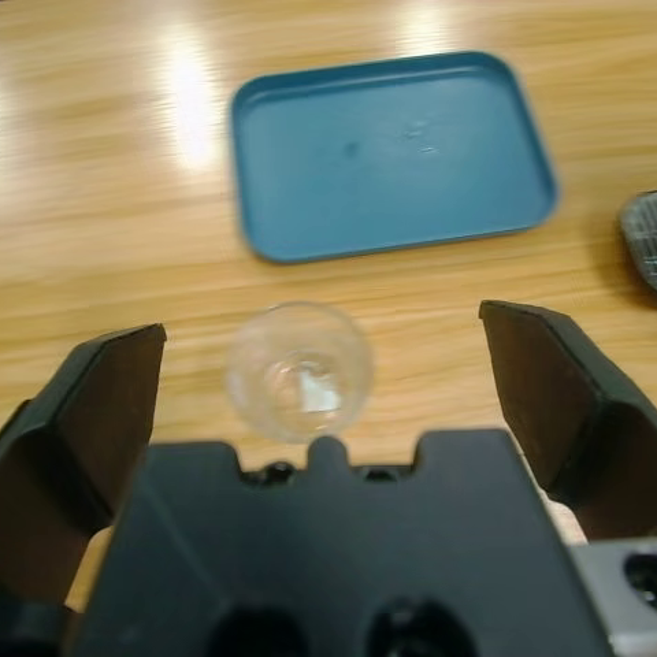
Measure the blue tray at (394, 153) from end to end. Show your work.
Physical size ≈ 23.7 cm
Edge pixels: (237, 175), (536, 133)
Apparent size = √((536 - 237)² + (175 - 133)²) = 302 px
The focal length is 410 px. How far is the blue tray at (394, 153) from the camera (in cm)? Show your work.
Depth = focal length × physical size / apparent size = 410 × 23.7 / 302 = 32.2 cm
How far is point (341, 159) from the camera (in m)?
0.322
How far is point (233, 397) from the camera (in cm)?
26.8
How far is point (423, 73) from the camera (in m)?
0.342
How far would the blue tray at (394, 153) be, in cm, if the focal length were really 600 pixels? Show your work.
Depth = focal length × physical size / apparent size = 600 × 23.7 / 302 = 47.1 cm
